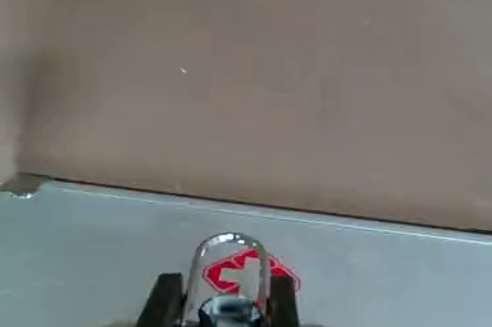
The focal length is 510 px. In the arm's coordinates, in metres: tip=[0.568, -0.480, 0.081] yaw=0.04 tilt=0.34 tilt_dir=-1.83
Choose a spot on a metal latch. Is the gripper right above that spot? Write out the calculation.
Metal latch: at (229, 321)
Spot straight below the gripper: (227, 302)
Error right in the image ≈ 0.005 m
Error up in the image ≈ 0.013 m, ignoring height (the point only appears below the landing spot because of the viewpoint)
Image right, in the arm's axes = (cos(yaw), sin(yaw)) = (cos(0.04), sin(0.04)) = (0.999, 0.040)
Image up, in the arm's axes = (-sin(yaw), cos(yaw)) = (-0.040, 0.999)
Move = error right * image right + error up * image up = 0.005 * (0.999, 0.040) + 0.013 * (-0.040, 0.999) = (0.004, 0.013) m
New position = tip + move = (0.568, -0.480) + (0.004, 0.013) = (0.572, -0.467) m
Distance to move = sqrt(0.004^2 + 0.013^2) = 0.014 m
Lined up (within 0.02 m)? 0.014 < 0.02, so yes
